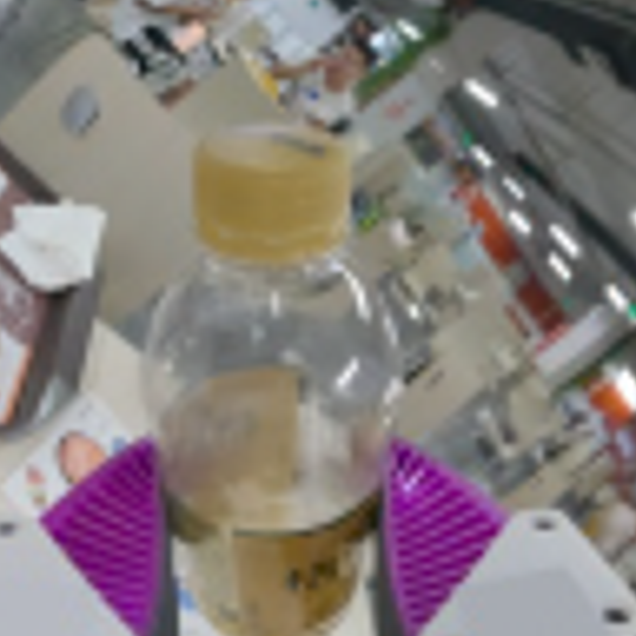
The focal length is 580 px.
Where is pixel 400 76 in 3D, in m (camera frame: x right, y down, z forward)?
(1.040, -2.872, 6.507)

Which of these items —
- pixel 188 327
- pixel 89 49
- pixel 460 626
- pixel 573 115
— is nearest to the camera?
pixel 460 626

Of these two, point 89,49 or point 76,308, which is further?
point 89,49

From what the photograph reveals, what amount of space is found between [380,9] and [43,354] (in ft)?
25.74

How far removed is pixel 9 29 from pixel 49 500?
9.563ft

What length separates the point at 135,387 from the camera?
1.698 ft

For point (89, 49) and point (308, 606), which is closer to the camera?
point (308, 606)

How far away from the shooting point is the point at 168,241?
0.81 metres

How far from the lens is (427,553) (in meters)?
0.10

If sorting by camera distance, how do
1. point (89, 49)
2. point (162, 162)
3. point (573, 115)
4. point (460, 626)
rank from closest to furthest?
point (460, 626)
point (89, 49)
point (162, 162)
point (573, 115)

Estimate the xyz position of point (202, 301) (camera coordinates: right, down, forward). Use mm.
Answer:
(-20, -3, 99)

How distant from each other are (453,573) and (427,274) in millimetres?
4898

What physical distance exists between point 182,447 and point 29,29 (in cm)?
330.4

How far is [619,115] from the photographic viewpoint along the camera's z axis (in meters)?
5.13

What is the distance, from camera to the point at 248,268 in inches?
3.69

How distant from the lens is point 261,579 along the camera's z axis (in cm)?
11.8

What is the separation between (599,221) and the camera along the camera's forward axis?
7367mm

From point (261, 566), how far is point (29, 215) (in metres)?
0.46

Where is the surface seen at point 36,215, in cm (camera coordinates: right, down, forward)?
(-25.8, -8.7, 48.1)

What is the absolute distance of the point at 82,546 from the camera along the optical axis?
9.3 cm

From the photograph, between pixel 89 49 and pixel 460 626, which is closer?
pixel 460 626

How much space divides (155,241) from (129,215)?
62 mm

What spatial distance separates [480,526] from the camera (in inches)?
4.08
